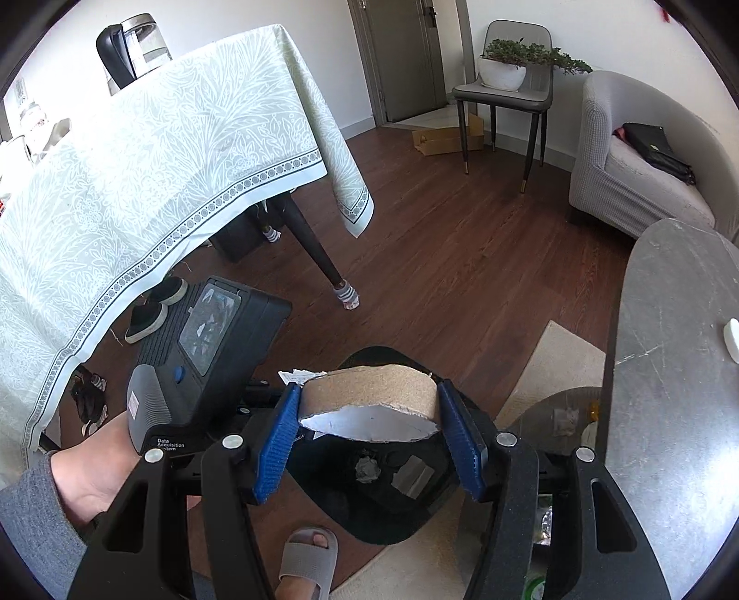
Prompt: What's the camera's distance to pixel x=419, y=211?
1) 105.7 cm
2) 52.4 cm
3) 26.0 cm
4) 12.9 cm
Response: 1)

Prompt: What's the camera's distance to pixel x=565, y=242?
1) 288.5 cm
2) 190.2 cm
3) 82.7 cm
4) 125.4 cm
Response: 3)

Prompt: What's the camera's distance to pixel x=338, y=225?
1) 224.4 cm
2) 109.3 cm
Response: 2)

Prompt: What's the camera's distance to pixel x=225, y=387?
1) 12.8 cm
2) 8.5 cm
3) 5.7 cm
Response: 1)

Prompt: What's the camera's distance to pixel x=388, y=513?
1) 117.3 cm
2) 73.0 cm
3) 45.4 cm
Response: 3)

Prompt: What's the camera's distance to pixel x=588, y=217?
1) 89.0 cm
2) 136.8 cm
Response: 1)

